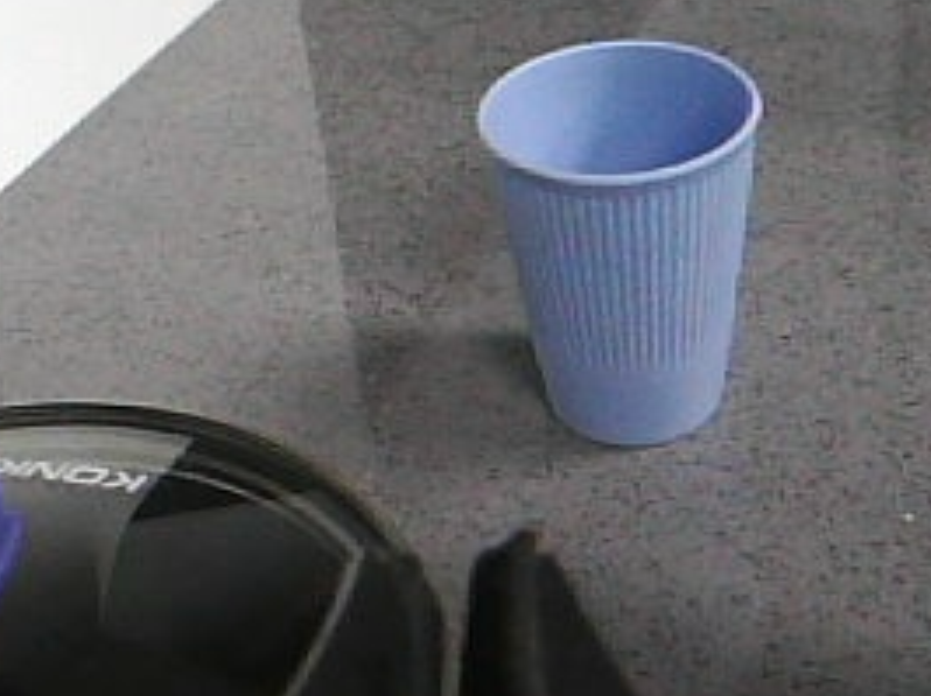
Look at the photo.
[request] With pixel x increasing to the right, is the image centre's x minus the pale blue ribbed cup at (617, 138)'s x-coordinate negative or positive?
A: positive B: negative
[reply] B
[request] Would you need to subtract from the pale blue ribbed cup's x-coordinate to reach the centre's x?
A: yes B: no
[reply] A
